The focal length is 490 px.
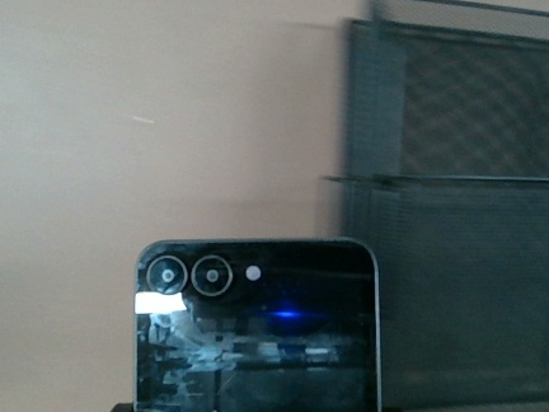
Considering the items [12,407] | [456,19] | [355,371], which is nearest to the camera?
[355,371]

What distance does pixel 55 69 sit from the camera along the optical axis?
0.403 m

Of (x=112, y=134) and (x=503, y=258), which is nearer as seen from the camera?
(x=112, y=134)

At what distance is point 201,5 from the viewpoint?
418 millimetres

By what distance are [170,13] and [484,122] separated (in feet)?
0.962

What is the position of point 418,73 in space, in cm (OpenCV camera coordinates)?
(12.9, -11.8, 44.4)

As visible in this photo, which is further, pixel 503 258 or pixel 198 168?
pixel 503 258

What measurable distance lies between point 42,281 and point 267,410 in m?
0.322

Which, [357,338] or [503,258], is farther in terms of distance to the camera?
[503,258]

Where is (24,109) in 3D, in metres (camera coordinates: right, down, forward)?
(-0.196, -0.075, 0.401)

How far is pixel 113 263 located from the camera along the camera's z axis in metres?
0.415

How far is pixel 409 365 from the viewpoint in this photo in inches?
17.65

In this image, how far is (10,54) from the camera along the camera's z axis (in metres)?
0.398

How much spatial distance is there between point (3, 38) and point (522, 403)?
529mm

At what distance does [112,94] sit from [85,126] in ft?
0.110

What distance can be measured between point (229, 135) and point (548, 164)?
30.8 cm

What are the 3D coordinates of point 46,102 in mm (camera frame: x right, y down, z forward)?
(-180, -81, 403)

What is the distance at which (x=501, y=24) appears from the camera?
0.456 meters

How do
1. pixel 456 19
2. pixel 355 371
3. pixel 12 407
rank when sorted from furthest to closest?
1. pixel 456 19
2. pixel 12 407
3. pixel 355 371

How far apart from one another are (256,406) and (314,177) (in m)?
0.306

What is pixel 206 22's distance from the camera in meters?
0.419

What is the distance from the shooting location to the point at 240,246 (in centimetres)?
15.5

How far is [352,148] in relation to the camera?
0.439m
